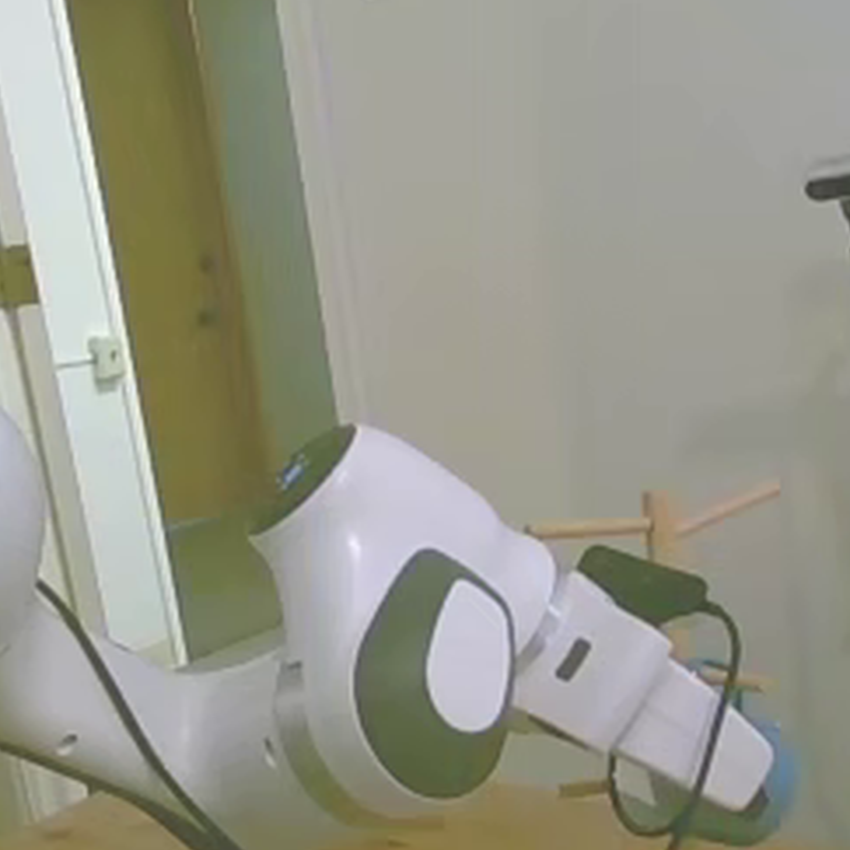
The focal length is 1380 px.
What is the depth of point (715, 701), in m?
0.638
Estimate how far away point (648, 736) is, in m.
0.635
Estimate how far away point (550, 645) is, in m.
0.653
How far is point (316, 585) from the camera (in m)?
0.591
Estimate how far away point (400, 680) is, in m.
0.565
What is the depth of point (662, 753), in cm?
63.3
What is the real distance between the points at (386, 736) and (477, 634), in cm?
6.7
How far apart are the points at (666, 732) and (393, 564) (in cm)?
15.0
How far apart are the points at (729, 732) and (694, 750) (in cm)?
2.0
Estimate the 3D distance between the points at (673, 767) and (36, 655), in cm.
28.8
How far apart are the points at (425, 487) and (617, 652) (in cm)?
11.7
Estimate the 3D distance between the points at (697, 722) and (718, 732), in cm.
1.2
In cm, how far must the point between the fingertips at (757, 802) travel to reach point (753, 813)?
1.2
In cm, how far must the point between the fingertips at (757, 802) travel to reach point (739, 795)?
14.9
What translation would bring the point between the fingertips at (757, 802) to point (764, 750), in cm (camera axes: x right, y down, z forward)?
-2.8, -4.8, -13.9
